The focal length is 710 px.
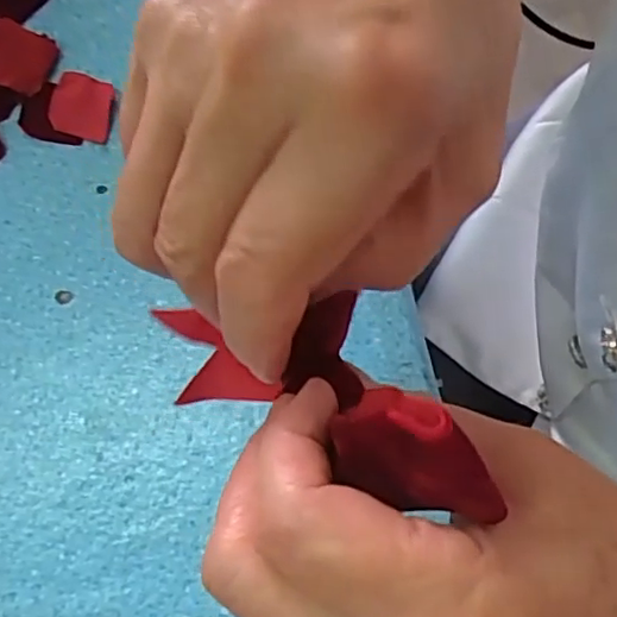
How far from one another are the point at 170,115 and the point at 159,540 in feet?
0.76

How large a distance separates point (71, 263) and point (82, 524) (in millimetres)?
129

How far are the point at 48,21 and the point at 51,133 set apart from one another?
0.226 feet

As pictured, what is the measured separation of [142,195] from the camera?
170 millimetres

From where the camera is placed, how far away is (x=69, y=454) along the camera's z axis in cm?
34.0

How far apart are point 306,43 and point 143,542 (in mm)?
261

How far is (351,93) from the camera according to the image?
132 millimetres

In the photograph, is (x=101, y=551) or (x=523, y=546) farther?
(x=101, y=551)

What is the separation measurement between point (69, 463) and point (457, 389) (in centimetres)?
22.3

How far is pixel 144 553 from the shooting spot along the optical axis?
32.7 cm

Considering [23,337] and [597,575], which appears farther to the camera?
[23,337]

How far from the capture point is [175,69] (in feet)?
0.50

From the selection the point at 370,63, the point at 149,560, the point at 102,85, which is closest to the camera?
the point at 370,63

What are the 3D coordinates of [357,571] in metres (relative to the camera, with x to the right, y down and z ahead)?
(0.010, 0.052, 0.141)

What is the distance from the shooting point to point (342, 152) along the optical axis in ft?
0.45

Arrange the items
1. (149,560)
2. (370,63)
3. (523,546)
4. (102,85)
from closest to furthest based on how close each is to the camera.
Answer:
(370,63) < (523,546) < (149,560) < (102,85)

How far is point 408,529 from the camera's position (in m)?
0.15

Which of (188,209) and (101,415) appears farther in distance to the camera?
(101,415)

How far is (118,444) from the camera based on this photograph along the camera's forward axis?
13.37 inches

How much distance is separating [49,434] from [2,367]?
0.04 metres

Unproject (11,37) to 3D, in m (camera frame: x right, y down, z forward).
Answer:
(-0.157, -0.143, 0.379)

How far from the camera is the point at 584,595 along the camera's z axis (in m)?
0.15

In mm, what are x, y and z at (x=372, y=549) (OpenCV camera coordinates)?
(13, 48, 142)
